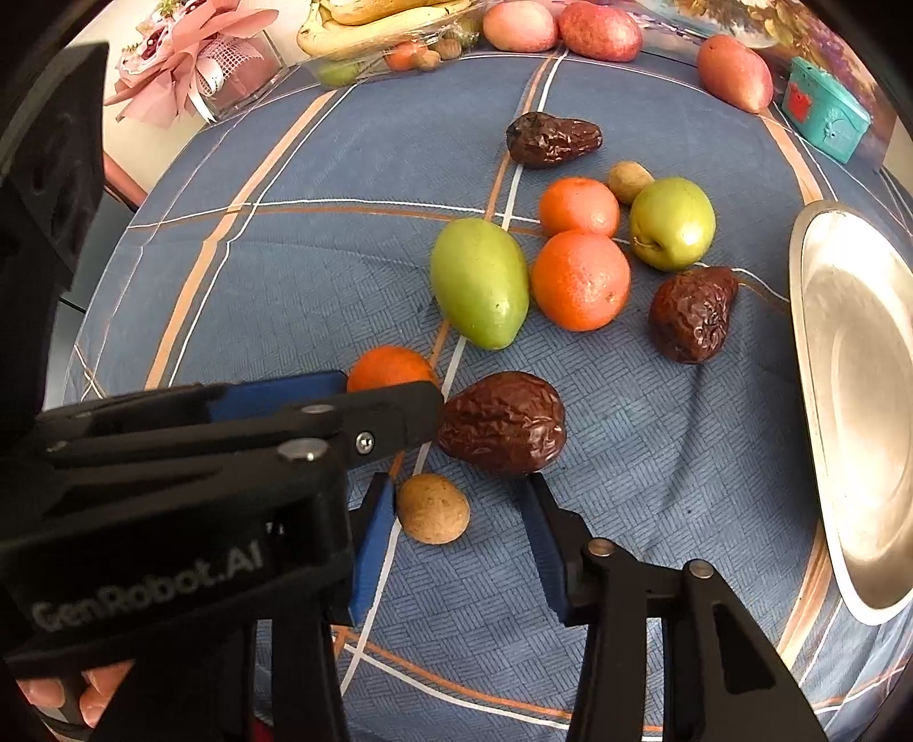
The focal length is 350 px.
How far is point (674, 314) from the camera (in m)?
0.104
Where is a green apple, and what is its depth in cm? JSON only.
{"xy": [672, 223], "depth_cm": 10.8}
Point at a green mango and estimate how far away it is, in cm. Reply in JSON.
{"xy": [480, 283], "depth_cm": 11.8}
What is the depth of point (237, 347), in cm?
17.7
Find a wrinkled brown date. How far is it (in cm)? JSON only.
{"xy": [504, 421], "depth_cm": 10.9}
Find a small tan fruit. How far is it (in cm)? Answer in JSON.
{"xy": [435, 507], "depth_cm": 11.3}
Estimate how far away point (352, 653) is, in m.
0.119
